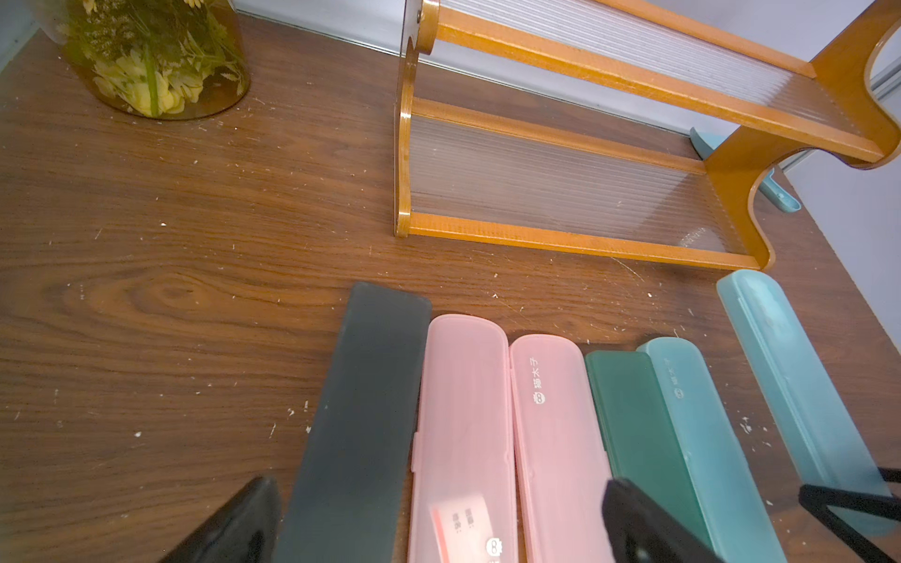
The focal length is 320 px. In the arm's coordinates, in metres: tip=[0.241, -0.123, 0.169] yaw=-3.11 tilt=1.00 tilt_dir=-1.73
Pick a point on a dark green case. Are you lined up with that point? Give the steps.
Dark green case: pixel (645, 458)
Going straight down, the gripper lands at: (393, 485)
Error right in the picture ≈ 0.210 m
Error up in the picture ≈ 0.018 m
Picture right, in the arm's axes = (cos(yaw), sin(yaw)) = (cos(-3.11), sin(-3.11)) = (-1.000, -0.032)
Picture up, in the arm's axes = (-sin(yaw), cos(yaw)) = (0.032, -1.000)
Move = error right · picture right + error up · picture up = 0.210 · (-1.000, -0.032) + 0.018 · (0.032, -1.000) = (-0.209, -0.025) m
Target = tip + move = (0.241, -0.123) + (-0.209, -0.025) = (0.032, -0.148) m
Distance to move = √((-0.209)² + (-0.025)²) = 0.210 m
Lined up (within 0.02 m)? 0.210 ≥ 0.02, so no
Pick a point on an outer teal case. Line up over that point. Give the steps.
Outer teal case: pixel (793, 388)
Going straight down, the gripper lands at: (393, 485)
Error right in the picture ≈ 0.337 m
Error up in the picture ≈ 0.070 m
Picture right, in the arm's axes = (cos(yaw), sin(yaw)) = (cos(-3.11), sin(-3.11)) = (-1.000, -0.032)
Picture up, in the arm's axes = (-sin(yaw), cos(yaw)) = (0.032, -1.000)
Move = error right · picture right + error up · picture up = 0.337 · (-1.000, -0.032) + 0.070 · (0.032, -1.000) = (-0.335, -0.081) m
Target = tip + move = (0.241, -0.123) + (-0.335, -0.081) = (-0.094, -0.204) m
Distance to move = √((-0.335)² + (-0.081)²) = 0.345 m
Lined up to begin with (within 0.02 m)? 0.345 ≥ 0.02, so no
